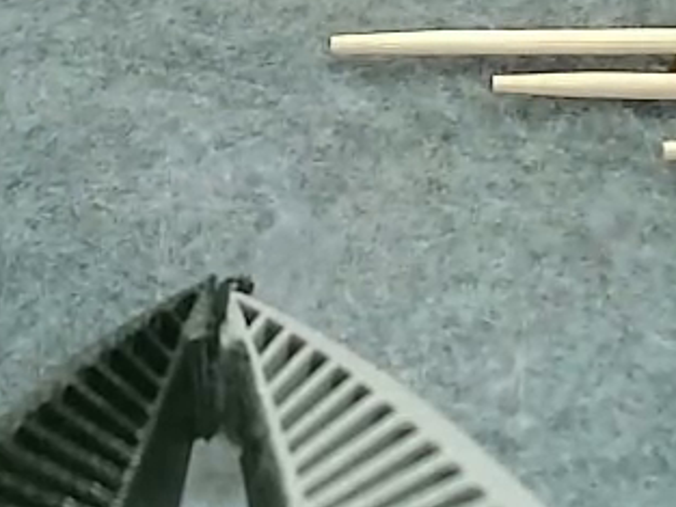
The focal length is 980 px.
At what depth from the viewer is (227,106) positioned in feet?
0.72

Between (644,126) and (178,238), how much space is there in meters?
0.10

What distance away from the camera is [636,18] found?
228 mm

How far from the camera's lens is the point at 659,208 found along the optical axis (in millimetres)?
208

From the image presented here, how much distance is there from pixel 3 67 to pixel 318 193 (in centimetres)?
8.5

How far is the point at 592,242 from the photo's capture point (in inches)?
8.07

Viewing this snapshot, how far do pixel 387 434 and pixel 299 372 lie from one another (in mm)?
16

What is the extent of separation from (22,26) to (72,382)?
5.88 inches

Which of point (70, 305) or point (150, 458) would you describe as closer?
point (150, 458)

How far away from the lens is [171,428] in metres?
0.12

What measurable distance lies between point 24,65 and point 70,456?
15.2 cm

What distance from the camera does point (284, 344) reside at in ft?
0.40

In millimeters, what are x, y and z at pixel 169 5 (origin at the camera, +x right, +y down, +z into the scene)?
(-41, -61, 234)

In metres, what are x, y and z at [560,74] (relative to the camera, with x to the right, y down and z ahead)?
(0.049, -0.040, 0.221)

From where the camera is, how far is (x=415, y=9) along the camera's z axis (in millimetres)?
231

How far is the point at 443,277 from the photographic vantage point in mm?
203

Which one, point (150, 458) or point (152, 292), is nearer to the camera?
point (150, 458)

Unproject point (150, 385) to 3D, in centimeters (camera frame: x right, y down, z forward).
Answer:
(-2.2, 1.5, 11.6)

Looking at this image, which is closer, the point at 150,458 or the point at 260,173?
the point at 150,458

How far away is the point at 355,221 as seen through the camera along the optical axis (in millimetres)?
208

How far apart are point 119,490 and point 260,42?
15.0 cm
